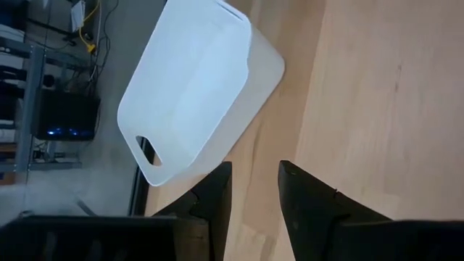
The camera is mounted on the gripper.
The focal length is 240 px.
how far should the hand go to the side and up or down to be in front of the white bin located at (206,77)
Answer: Left by 1.9 inches, up by 0.7 inches
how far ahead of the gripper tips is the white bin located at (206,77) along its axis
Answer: Approximately 9.4 inches
